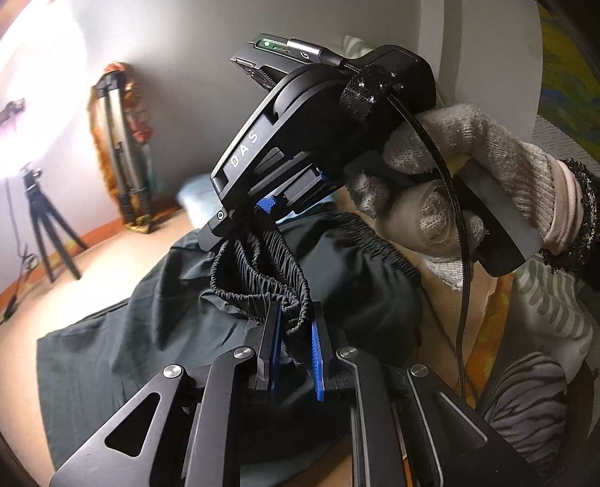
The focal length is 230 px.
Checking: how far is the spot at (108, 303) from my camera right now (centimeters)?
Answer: 22.6
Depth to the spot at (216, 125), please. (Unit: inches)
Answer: 15.4
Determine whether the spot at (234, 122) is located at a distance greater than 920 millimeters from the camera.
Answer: nope
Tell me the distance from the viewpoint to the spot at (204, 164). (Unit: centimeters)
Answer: 42.3
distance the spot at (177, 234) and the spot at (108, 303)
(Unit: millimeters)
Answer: 159
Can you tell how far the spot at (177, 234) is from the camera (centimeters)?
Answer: 33.8
